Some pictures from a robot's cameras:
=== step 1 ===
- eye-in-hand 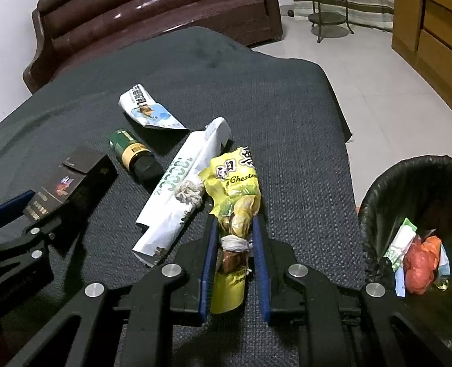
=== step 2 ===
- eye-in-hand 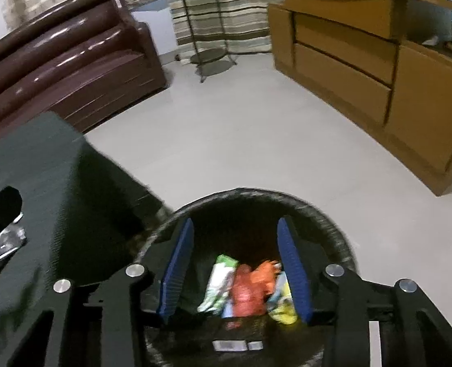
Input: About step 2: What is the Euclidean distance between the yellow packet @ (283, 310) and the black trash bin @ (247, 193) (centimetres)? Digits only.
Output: 15.5
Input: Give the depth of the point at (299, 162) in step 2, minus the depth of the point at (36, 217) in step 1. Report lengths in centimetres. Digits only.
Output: 81.7
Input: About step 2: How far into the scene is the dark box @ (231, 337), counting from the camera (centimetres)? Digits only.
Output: 24.7
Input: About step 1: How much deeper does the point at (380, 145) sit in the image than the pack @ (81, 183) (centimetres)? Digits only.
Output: 66.2
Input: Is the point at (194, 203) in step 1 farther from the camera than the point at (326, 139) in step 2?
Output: No.
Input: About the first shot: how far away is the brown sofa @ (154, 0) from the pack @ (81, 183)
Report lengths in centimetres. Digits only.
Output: 191.2
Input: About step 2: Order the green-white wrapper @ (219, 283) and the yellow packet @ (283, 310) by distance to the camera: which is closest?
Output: yellow packet
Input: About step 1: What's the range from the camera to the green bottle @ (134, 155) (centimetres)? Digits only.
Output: 17.6
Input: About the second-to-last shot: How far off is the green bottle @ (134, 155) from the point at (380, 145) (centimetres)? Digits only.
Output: 93.9
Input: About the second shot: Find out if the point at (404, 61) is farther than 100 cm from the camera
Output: No.
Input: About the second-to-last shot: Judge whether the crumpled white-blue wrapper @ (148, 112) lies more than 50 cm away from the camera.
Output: No.
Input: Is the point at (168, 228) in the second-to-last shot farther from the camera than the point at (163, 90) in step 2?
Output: No.
